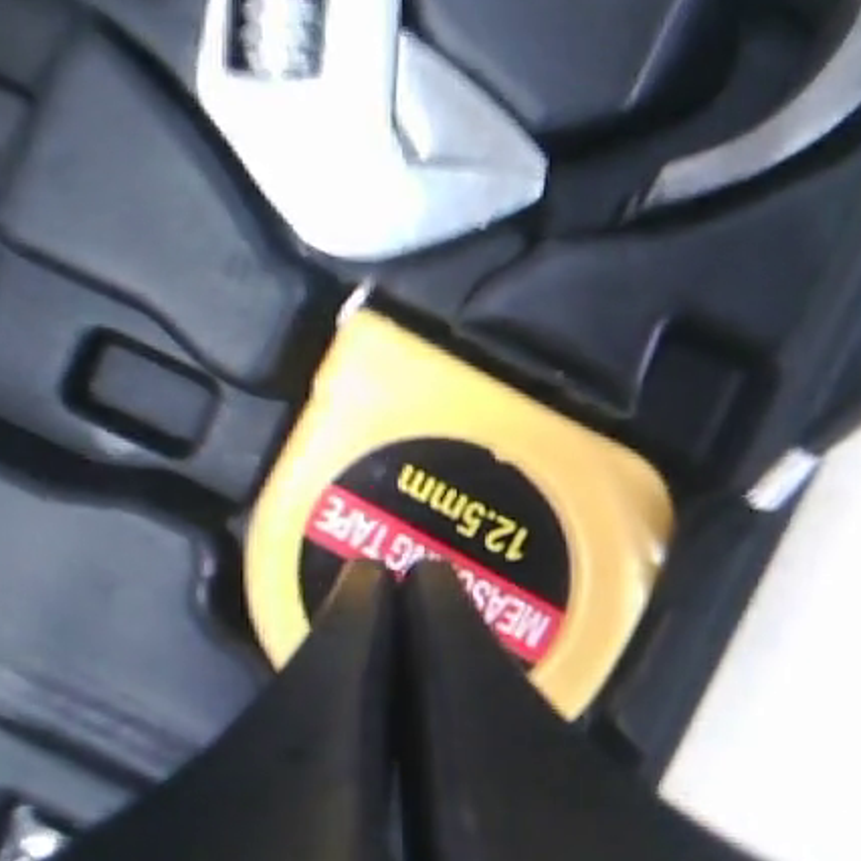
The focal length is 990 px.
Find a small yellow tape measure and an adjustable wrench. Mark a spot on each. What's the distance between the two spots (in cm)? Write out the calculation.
Small yellow tape measure: at (492, 506), depth: about 14.3 cm
Adjustable wrench: at (330, 102), depth: about 14.3 cm
Difference across the image: about 6.3 cm
Depth difference = 14.3 - 14.3 = 0.0 cm
Distance = sqrt(difference across the image^2 + depth difference^2) = sqrt(6.3^2 + 0.0^2) = 6.3 cm
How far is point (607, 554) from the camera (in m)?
0.143
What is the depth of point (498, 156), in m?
0.144
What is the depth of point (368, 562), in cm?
11.5
